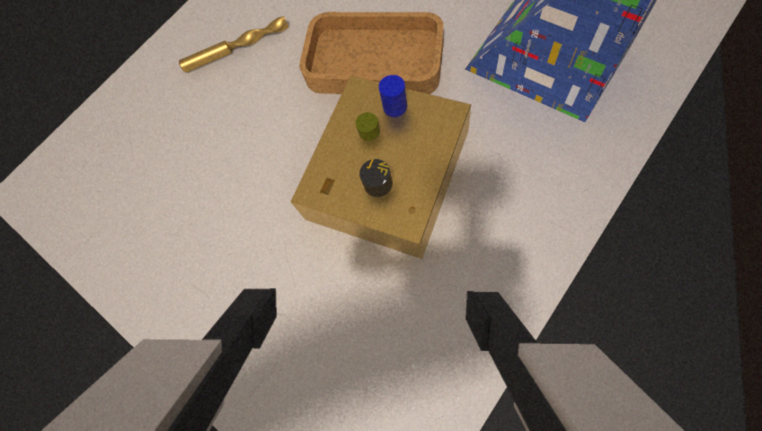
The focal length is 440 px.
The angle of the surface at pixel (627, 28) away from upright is 0°.
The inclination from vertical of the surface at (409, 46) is 90°.
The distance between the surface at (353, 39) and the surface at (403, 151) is 0.148 metres.
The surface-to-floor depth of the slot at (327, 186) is 0.008 metres.
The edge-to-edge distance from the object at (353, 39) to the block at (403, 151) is 0.009 metres.
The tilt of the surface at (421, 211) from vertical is 90°.
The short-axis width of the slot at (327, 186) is 0.007 metres.
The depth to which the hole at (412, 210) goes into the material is 0.003 metres.
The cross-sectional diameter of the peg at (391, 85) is 0.018 metres.
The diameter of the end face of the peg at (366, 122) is 0.016 metres.
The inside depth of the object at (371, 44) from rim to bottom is 0.016 metres.
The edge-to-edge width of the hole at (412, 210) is 0.005 metres.
